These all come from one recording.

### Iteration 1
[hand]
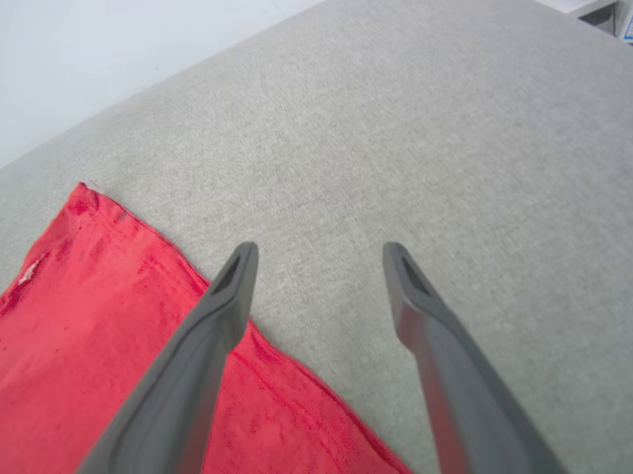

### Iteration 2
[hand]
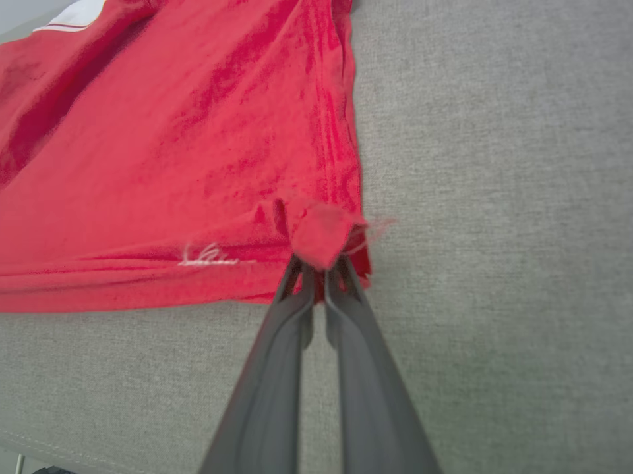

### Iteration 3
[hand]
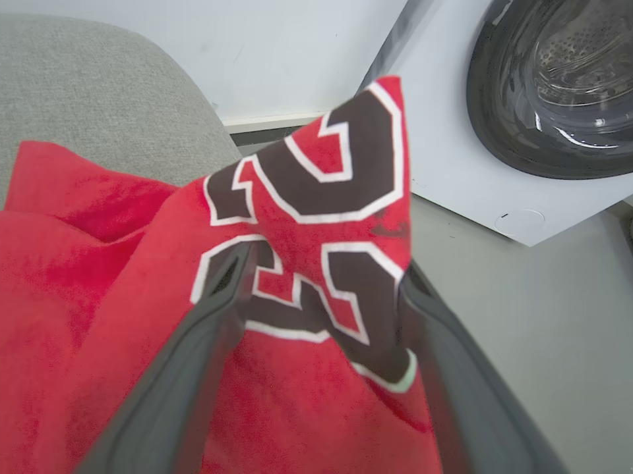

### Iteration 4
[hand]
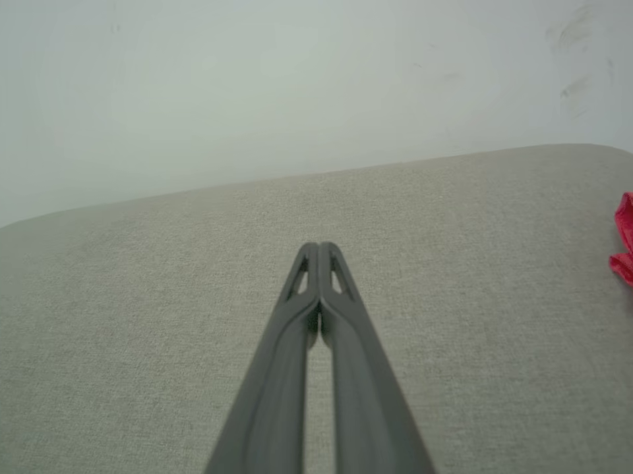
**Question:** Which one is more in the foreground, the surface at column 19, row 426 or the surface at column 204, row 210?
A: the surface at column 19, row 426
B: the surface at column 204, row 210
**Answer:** A

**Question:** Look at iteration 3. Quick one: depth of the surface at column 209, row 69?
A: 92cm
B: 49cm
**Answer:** B

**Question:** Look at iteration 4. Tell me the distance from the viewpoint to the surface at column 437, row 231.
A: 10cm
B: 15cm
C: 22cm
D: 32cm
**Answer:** D

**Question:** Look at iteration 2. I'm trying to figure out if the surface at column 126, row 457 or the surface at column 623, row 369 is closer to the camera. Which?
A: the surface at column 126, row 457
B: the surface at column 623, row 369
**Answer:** B

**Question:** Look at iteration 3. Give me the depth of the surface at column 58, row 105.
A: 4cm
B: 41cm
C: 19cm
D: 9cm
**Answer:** C

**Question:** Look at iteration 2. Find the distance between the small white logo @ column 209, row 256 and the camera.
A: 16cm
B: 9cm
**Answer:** A

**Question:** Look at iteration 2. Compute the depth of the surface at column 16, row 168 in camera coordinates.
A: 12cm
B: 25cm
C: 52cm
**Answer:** B

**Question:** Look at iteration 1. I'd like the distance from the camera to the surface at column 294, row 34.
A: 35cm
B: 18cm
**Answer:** A

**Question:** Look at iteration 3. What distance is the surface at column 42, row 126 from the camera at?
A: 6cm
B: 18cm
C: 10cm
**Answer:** B

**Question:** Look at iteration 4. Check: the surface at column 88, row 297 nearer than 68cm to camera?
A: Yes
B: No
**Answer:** A

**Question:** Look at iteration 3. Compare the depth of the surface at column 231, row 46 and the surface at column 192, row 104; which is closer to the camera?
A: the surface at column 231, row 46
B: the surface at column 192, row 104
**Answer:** B

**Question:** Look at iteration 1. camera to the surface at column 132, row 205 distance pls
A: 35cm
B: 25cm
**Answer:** B

